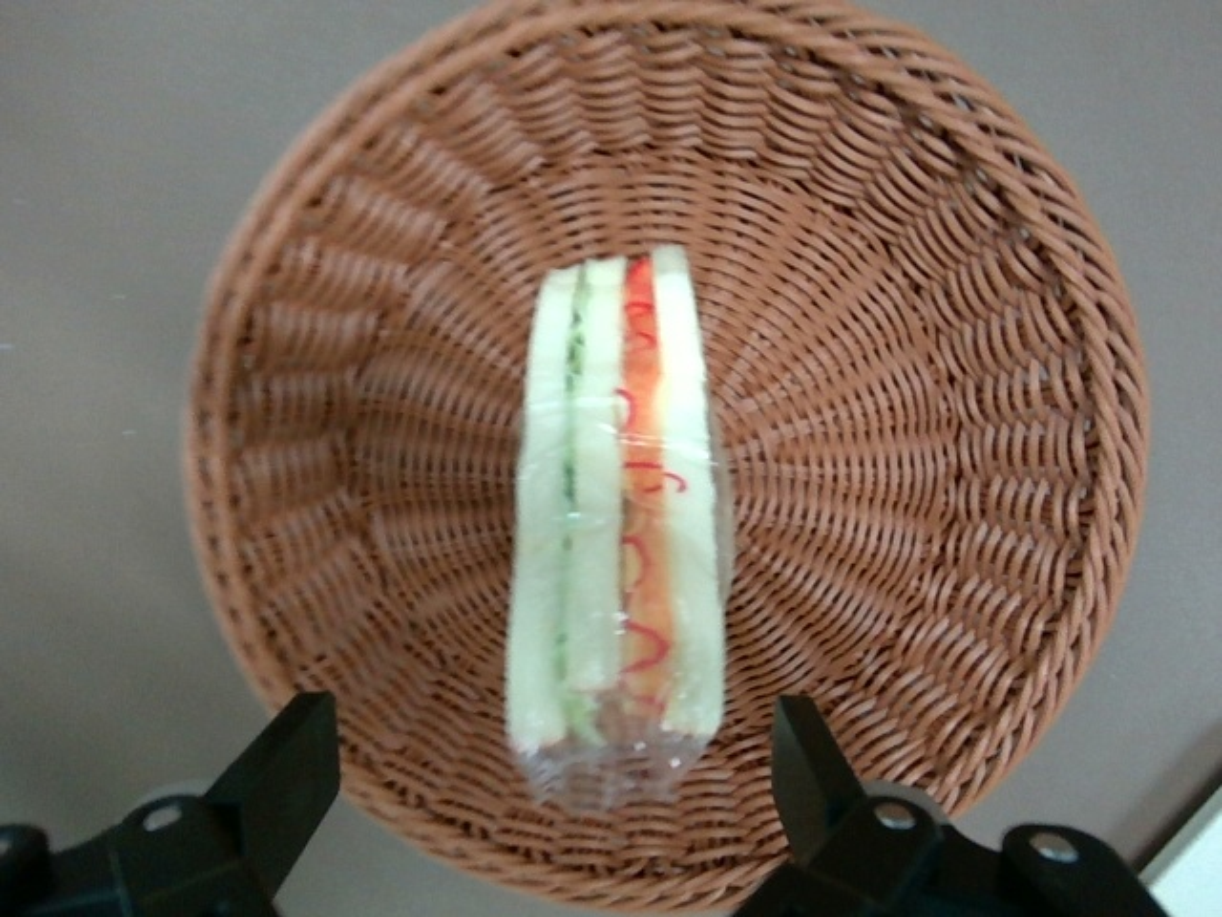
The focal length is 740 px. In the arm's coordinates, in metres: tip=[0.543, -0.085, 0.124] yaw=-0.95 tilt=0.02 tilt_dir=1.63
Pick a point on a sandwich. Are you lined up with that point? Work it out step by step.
Sandwich: at (615, 518)
Spot straight below the gripper: (561, 705)
Error right in the image: about 0.013 m
Error up in the image: about 0.036 m
Image right, in the arm's axes = (cos(yaw), sin(yaw)) = (cos(-0.95), sin(-0.95)) = (0.582, -0.813)
Image up, in the arm's axes = (-sin(yaw), cos(yaw)) = (0.813, 0.582)
Move = error right * image right + error up * image up = 0.013 * (0.582, -0.813) + 0.036 * (0.813, 0.582) = (0.037, 0.010) m
Goal = tip + move = (0.543, -0.085) + (0.037, 0.010) = (0.580, -0.075) m
Length of the move = sqrt(0.037^2 + 0.010^2) = 0.038 m
Lined up (within 0.02 m)? 0.038 >= 0.02, so no
